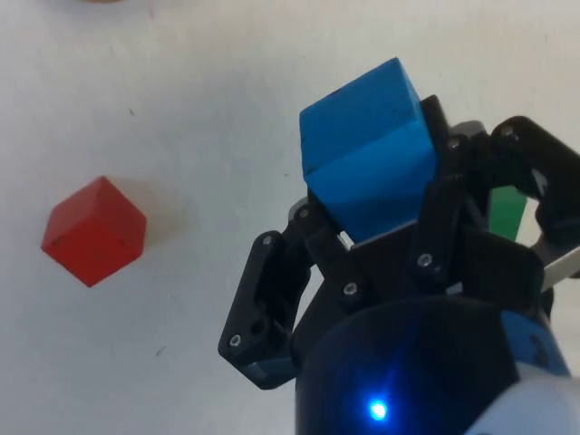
1. please estimate depth for the surface at (72, 72)
Round it.
Roughly 14 in
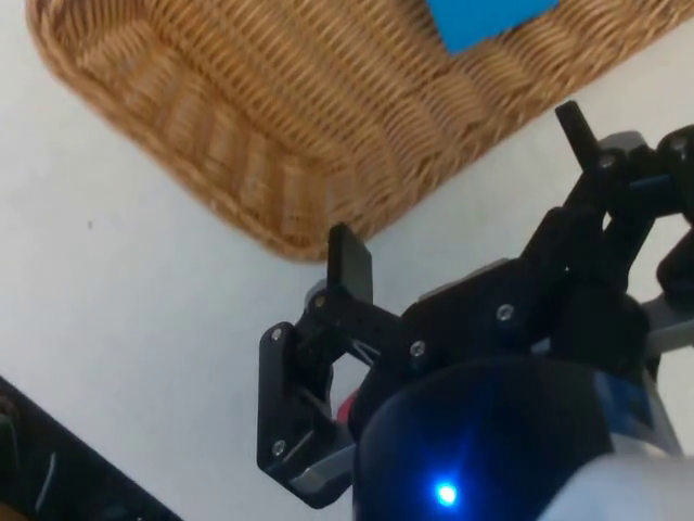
2. please estimate depth for the surface at (605, 111)
Round it.
Roughly 14 in
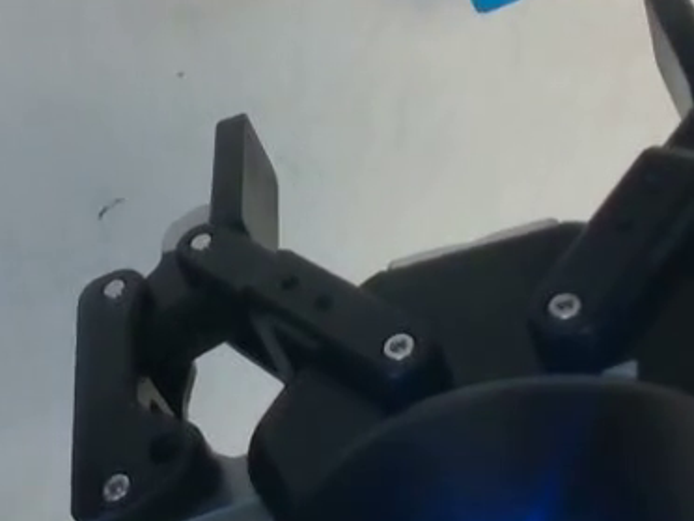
3. please estimate depth for the surface at (232, 450)
Round it.
Roughly 22 in
